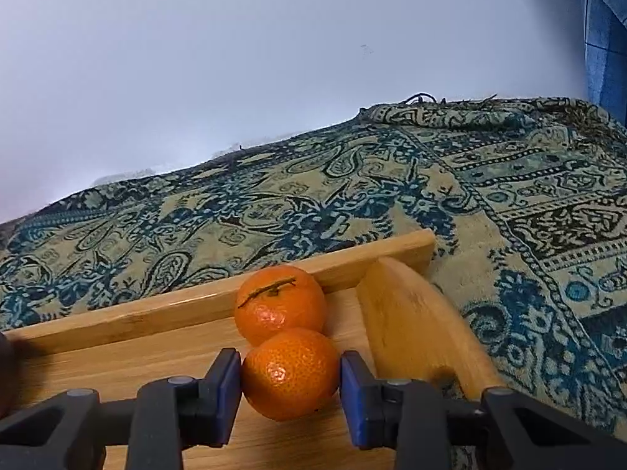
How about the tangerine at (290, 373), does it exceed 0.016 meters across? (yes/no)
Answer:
yes
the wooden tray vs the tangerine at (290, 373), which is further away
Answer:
wooden tray
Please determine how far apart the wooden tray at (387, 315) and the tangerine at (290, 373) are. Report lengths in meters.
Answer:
0.068
